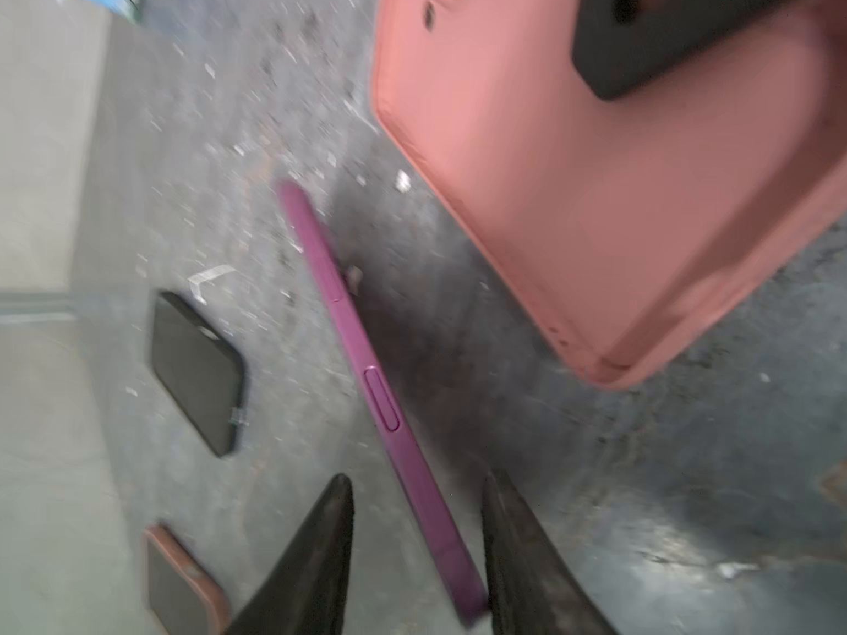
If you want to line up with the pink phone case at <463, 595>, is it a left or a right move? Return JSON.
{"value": "right"}
